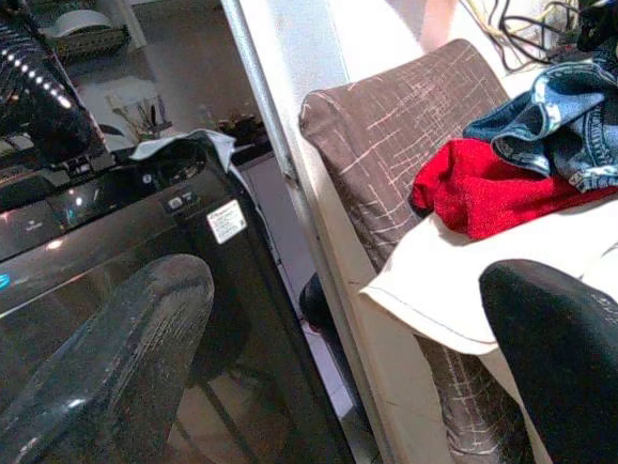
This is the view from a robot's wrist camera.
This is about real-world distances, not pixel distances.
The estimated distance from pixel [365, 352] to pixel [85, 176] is 618 mm.
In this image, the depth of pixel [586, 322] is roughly 69 mm.
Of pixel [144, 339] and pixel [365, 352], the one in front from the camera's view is pixel [144, 339].
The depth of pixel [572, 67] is 309 mm.
